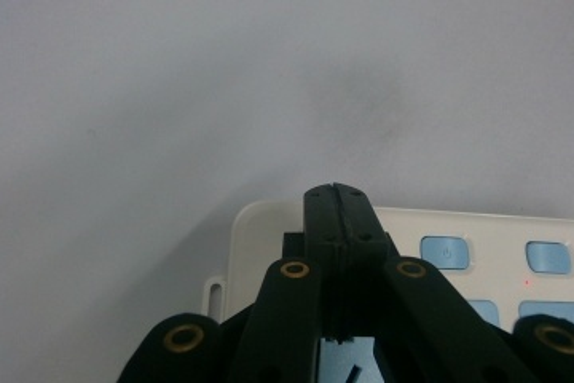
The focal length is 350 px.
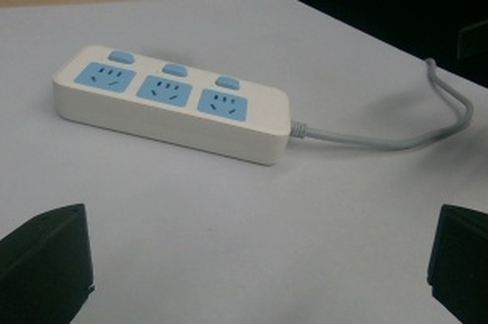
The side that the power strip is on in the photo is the left.
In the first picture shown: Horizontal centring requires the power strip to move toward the left.
